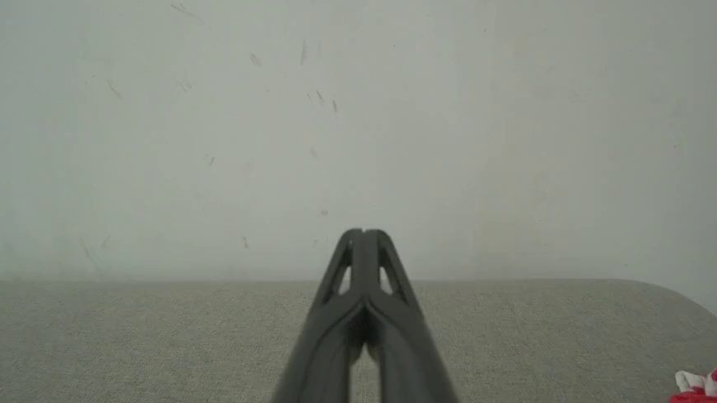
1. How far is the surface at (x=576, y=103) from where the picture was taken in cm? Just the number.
46.1
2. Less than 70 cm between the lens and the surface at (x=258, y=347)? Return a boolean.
true
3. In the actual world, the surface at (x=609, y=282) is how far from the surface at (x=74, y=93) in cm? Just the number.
67.1
